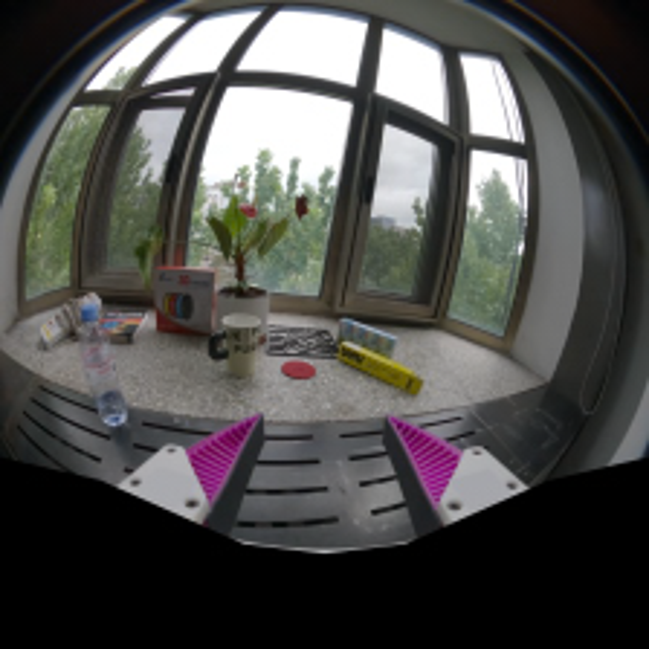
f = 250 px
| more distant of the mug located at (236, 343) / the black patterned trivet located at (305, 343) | The black patterned trivet |
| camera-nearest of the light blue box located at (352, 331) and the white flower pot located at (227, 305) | The white flower pot |
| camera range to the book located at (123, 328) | 61cm |
